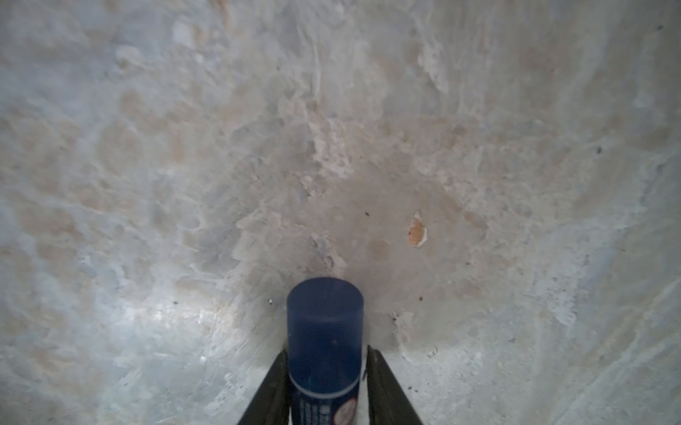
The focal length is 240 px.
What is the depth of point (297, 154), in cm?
7.8
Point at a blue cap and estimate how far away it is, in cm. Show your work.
Location: (325, 301)
Endpoints: (288, 335), (361, 335)
Size in pixels = 361 - 288 = 73 px
True size ≈ 2.4 cm
Distance from the camera = focal length · true size / size in pixels = 240 · 2.4 / 73 = 7.9 cm
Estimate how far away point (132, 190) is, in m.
0.07
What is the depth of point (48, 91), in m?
0.07
